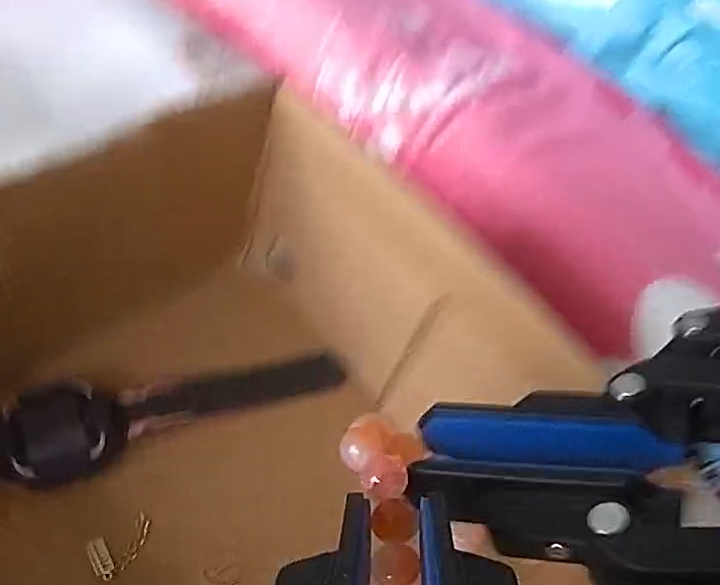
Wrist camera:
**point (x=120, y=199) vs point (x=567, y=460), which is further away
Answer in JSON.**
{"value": "point (x=120, y=199)"}

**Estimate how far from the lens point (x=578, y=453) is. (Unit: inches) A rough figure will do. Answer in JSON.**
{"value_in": 5}

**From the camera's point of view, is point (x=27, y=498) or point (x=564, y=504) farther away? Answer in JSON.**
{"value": "point (x=27, y=498)"}

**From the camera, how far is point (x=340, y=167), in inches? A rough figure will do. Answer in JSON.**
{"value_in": 9}

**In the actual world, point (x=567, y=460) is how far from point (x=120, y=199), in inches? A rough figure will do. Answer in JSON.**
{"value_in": 7}

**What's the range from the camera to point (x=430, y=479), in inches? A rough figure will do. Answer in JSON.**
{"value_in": 5}

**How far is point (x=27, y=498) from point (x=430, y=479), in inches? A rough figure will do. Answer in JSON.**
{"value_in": 7}

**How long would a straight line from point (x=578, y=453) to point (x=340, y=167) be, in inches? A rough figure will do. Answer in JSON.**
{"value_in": 5}

